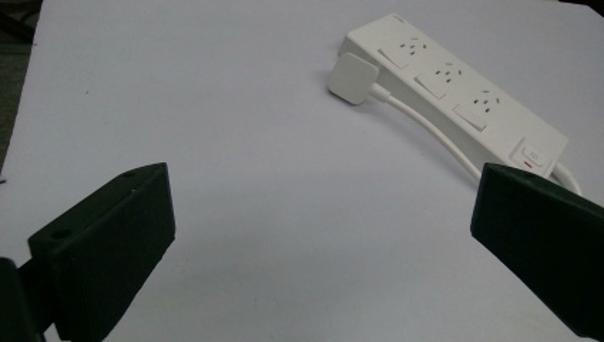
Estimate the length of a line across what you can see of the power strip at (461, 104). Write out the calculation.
True size ≈ 21.5 cm
Endpoints: (344, 43), (559, 156)
Size in pixels = √((559 − 344)² + (156 − 43)²) = 243 px
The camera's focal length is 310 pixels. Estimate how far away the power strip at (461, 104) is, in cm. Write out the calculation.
Depth = focal length × true size / size in pixels = 310 × 21.5 / 243 = 27.4 cm
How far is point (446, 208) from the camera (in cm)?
24.1
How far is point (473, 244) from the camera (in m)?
0.229
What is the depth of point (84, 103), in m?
0.223
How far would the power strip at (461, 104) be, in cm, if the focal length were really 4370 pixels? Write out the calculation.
Depth = focal length × true size / size in pixels = 4370 × 21.5 / 243 = 386.6 cm
